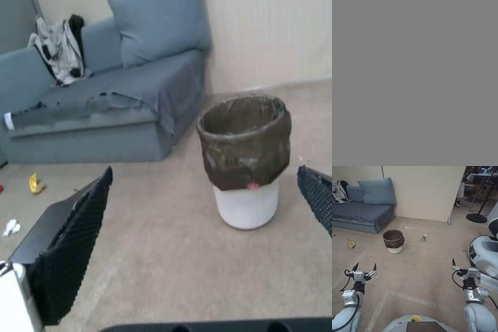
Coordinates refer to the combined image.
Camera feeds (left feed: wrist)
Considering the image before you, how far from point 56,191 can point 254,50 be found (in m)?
1.418

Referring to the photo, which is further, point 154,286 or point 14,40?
point 14,40

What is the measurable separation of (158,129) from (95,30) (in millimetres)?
1074

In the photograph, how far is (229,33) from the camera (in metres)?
1.551

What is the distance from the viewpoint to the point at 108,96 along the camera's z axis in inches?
44.45

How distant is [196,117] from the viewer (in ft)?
5.002

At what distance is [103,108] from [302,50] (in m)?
1.277

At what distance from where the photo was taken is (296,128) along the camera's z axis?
1.038 meters

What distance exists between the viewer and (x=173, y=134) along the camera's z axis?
1.072 metres

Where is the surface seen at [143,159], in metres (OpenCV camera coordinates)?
(-0.119, -0.025, 1.250)

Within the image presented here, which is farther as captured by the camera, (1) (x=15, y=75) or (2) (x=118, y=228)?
(1) (x=15, y=75)

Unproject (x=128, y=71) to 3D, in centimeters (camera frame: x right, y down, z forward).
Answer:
(-25.2, -48.7, 158.7)

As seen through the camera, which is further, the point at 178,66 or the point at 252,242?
the point at 178,66

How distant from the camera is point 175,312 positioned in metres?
0.554

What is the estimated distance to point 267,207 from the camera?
0.649 meters

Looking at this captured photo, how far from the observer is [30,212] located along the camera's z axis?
1173 mm

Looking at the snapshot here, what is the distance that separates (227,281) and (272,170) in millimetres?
246
